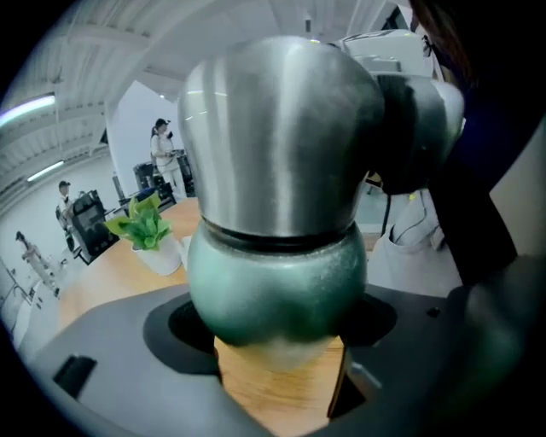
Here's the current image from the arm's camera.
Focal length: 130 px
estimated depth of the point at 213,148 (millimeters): 36
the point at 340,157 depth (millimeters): 36
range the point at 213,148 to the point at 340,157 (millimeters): 41
